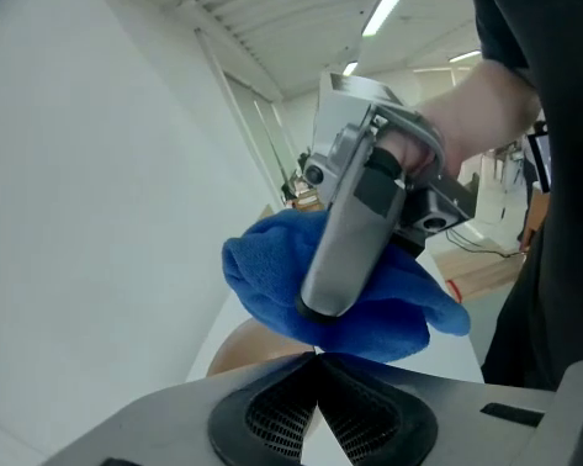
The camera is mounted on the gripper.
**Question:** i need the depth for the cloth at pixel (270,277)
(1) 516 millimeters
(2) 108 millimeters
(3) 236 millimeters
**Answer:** 2

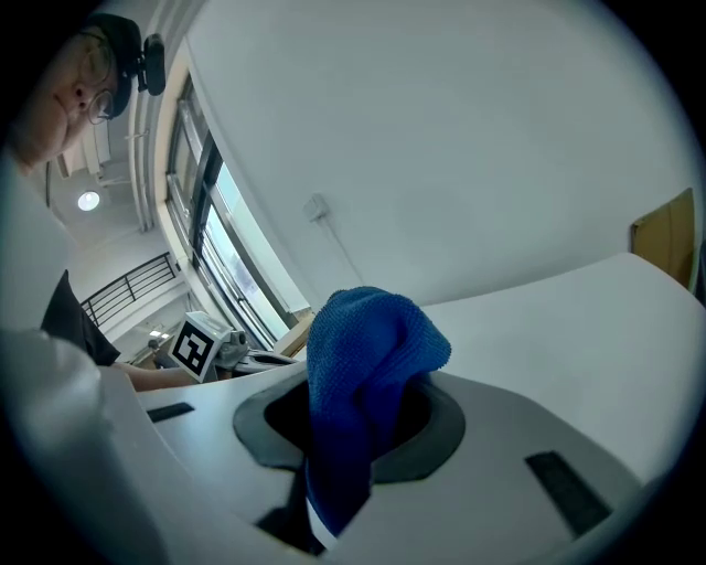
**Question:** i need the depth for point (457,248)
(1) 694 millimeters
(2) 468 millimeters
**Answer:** 2

